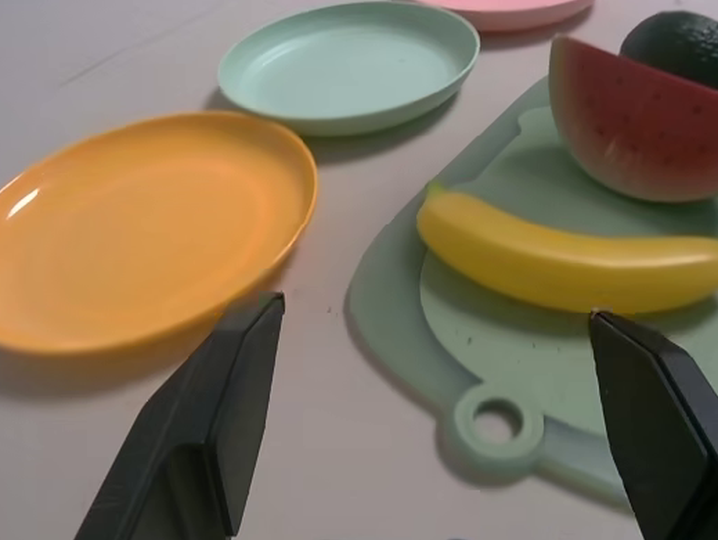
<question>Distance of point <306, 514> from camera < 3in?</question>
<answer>nope</answer>
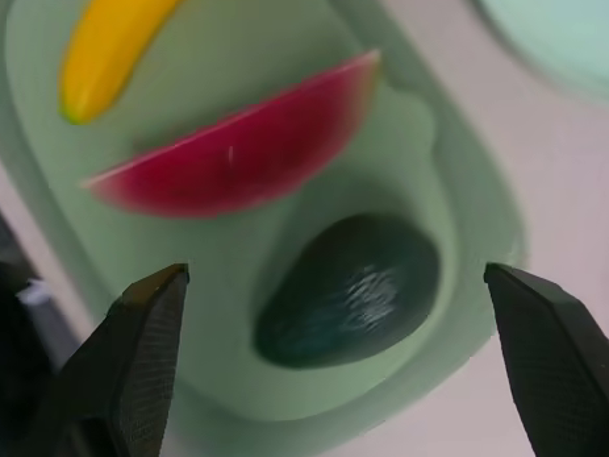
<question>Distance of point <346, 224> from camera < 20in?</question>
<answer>yep</answer>
